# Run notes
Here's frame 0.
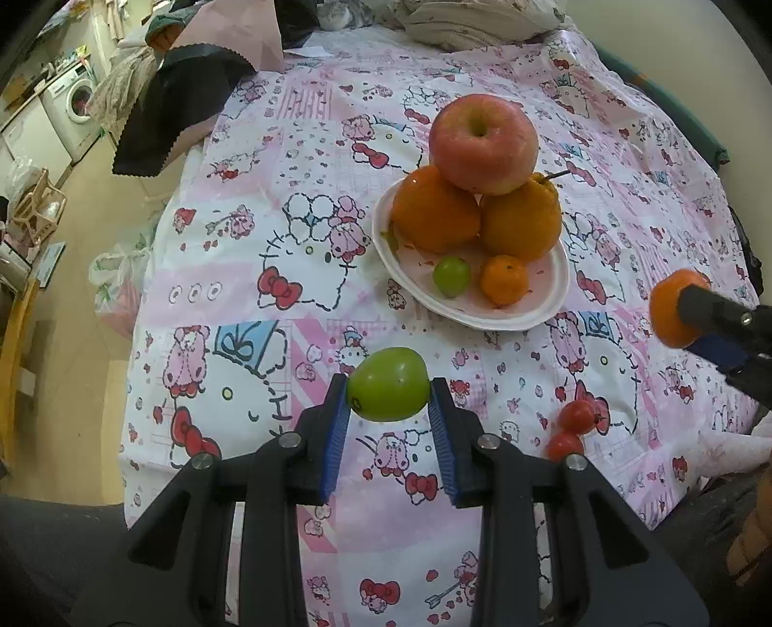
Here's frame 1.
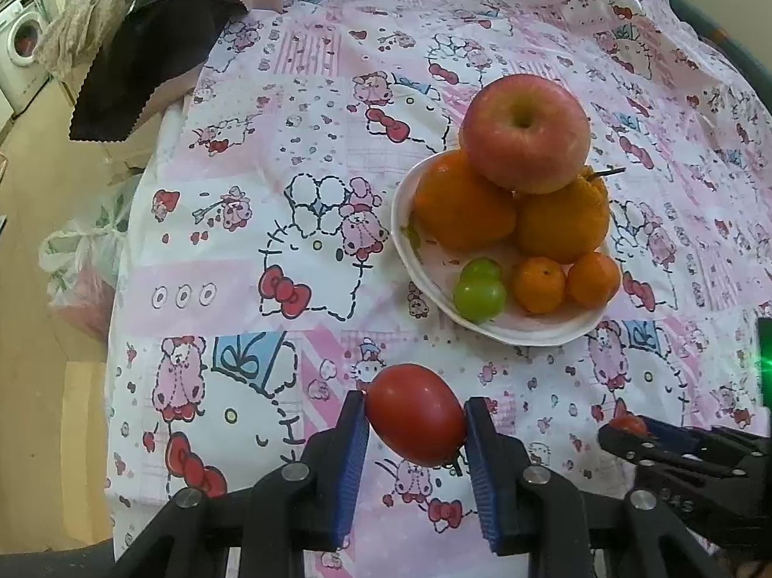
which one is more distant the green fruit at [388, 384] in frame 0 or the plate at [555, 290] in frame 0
the plate

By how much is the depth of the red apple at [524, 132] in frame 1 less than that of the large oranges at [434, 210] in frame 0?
1.7 inches

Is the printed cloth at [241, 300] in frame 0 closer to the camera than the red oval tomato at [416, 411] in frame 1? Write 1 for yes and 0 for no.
0

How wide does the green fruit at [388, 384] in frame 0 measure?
1.3 inches

